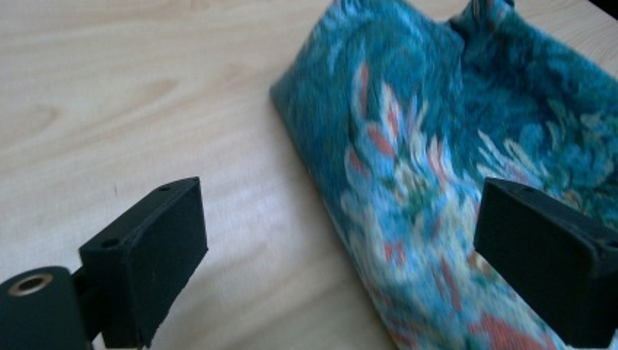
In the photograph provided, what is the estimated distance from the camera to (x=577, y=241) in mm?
60

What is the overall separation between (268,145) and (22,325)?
110mm

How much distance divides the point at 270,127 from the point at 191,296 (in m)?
0.083

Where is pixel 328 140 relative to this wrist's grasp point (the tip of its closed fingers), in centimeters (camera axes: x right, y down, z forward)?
(-0.2, -2.1, 0.6)

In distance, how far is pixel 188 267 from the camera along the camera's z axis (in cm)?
8.2

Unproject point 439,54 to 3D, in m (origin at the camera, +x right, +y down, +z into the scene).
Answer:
(0.054, -0.050, 0.130)

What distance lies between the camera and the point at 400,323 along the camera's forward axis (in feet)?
0.339

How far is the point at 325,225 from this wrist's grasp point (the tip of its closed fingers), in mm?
24

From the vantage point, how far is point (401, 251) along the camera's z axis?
10.2cm

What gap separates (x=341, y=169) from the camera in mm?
115

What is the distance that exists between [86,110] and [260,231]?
93mm

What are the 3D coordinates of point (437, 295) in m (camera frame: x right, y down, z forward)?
(0.040, 0.037, 0.098)

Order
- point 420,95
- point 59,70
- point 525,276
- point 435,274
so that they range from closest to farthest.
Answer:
point 525,276, point 435,274, point 420,95, point 59,70

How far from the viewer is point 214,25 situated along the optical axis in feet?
0.606

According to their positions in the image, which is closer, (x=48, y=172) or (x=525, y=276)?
(x=525, y=276)

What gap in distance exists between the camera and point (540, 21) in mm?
298

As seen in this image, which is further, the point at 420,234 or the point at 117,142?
the point at 117,142

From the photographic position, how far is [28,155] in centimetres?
12.0

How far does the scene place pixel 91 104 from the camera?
13.8 centimetres

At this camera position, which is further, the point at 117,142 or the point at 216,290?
the point at 117,142

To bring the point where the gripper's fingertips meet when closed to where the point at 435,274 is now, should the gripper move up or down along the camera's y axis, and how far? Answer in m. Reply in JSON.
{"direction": "down", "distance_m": 0.024}

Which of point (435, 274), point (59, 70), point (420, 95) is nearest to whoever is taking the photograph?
point (435, 274)

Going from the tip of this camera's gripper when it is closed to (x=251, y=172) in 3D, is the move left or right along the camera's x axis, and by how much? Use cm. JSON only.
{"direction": "left", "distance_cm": 3.5}

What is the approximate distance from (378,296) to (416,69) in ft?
0.272

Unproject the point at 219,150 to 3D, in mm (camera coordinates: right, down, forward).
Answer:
(-40, -11, 141)

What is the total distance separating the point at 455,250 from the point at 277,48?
147 mm

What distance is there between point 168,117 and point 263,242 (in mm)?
73
